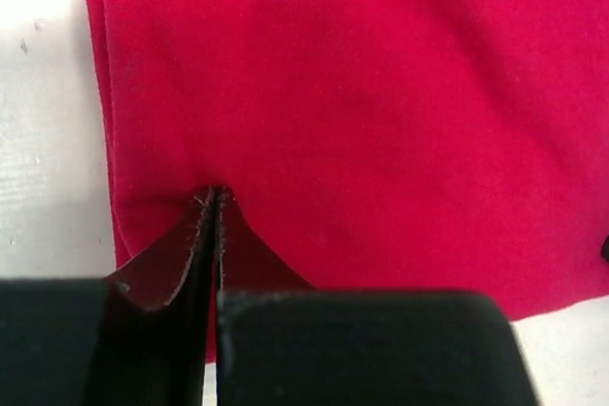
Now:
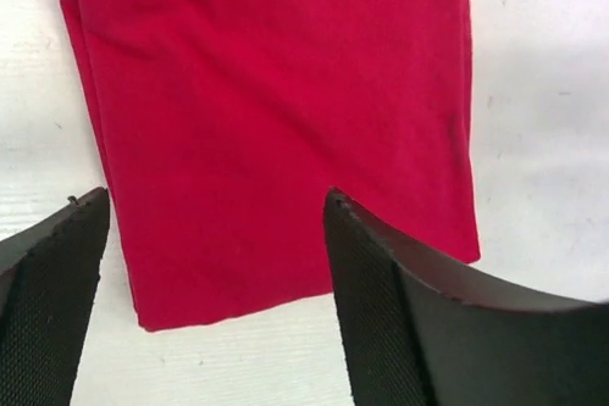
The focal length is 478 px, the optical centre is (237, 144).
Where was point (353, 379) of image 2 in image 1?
on the gripper
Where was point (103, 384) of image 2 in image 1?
out of view
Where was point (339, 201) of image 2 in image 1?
on the gripper
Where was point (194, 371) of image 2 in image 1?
out of view
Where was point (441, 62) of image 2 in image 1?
out of view
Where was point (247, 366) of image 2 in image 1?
out of view
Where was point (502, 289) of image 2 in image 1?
on the gripper
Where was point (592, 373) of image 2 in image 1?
on the gripper
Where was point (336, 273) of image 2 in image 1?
on the gripper
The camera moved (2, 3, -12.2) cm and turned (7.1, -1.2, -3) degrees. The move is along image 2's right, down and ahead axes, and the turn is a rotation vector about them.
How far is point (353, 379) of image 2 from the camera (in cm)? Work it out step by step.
Match in image 1: it moves with the camera, so can't triangulate
Estimated depth ≈ 11.5 cm
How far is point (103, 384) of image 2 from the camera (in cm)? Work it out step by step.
Match in image 1: out of view, so can't triangulate
Estimated depth ≈ 27.7 cm
